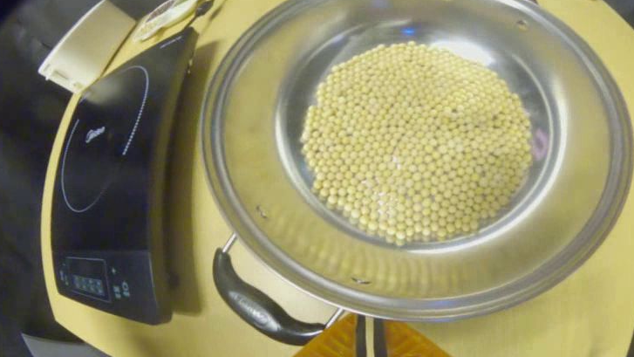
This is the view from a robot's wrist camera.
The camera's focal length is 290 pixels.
Prompt: camera-to-spot at 182,127 minus camera-to-spot at 296,302? Report lengths in m.
Response: 0.085

Prompt: From the spot at 471,199, how far is the pot at 418,144? Report lengths in m.
Response: 0.060

Prompt: How far is it from the spot at 182,127 over to the spot at 408,51? Report lengths in m.
Response: 0.246

